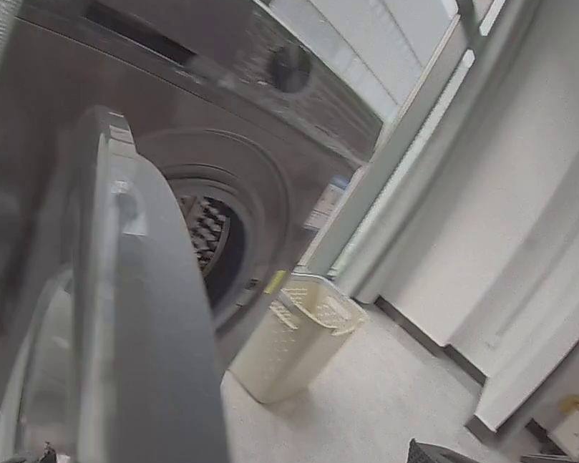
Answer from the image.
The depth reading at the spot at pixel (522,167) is 237.8 cm.
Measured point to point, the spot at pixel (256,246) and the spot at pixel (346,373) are 121.2 cm apart.
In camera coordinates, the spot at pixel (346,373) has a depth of 160.8 cm.
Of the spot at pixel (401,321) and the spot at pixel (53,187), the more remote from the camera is the spot at pixel (401,321).
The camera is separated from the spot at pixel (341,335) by 114.4 cm.
